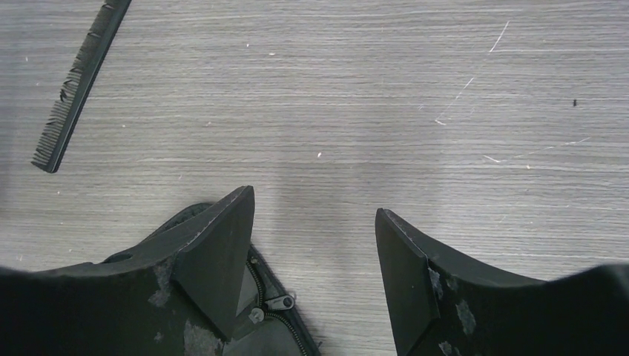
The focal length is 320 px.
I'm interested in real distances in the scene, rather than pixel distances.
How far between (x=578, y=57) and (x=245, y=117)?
0.262 m

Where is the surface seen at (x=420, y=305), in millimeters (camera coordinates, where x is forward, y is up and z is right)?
(85, -34, 28)

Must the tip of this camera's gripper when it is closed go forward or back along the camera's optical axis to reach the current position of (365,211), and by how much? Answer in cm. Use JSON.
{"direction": "forward", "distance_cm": 9.7}

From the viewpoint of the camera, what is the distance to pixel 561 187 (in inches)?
9.36

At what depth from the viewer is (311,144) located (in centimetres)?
25.3

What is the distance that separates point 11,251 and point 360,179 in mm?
294

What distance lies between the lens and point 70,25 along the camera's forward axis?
10.80 inches

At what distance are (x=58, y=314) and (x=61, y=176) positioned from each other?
0.284 meters

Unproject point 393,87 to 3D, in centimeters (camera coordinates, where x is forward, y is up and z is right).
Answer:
(25.1, 7.2, 6.0)

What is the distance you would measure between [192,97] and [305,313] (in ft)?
0.638

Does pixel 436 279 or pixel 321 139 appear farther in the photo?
pixel 321 139

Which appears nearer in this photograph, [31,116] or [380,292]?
[380,292]

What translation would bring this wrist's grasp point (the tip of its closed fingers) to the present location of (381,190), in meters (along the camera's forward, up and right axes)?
(0.097, 0.008, 0.053)

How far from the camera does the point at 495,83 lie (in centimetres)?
24.6

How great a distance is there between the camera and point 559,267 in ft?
0.769

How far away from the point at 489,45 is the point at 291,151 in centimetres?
17.5

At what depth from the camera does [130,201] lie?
0.260 m

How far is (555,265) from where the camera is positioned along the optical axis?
0.235 metres

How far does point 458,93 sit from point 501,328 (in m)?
0.228

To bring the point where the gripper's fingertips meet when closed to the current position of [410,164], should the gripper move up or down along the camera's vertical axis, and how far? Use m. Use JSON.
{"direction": "up", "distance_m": 0.028}

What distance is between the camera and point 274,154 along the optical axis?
0.254 metres

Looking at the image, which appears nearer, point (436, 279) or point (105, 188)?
point (436, 279)

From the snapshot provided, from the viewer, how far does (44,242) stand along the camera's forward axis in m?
0.263

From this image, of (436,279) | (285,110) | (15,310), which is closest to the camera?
(15,310)

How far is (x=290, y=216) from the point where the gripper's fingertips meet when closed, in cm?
10.3

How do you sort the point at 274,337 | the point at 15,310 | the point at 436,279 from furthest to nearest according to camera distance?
the point at 274,337, the point at 436,279, the point at 15,310

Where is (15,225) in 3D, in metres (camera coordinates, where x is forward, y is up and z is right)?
(0.266, -0.039, -0.251)
